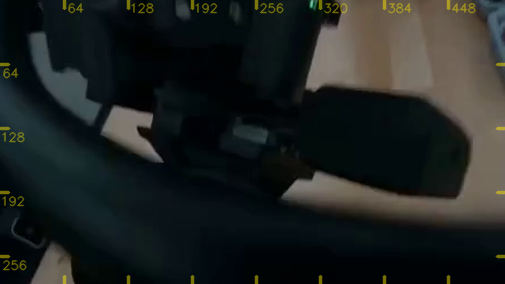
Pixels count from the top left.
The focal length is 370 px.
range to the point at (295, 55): 0.15 meters.
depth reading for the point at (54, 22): 0.12 meters.
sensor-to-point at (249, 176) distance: 0.16 meters.
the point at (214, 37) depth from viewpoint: 0.11 meters.
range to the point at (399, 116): 0.10 meters.
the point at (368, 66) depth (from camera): 0.47 meters.
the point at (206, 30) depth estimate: 0.10 meters.
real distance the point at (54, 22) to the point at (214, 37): 0.05 meters.
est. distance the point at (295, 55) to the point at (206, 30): 0.06 meters.
